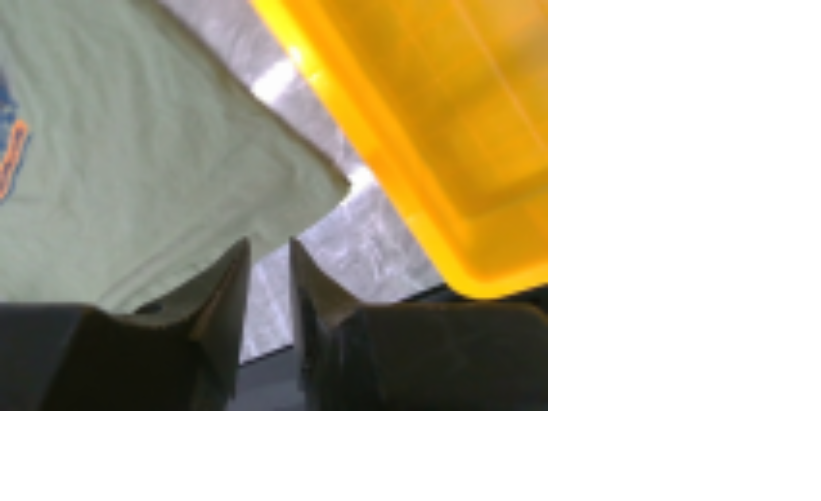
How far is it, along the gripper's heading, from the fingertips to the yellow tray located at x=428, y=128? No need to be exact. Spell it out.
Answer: Eight centimetres.
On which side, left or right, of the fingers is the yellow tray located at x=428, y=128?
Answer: Right.
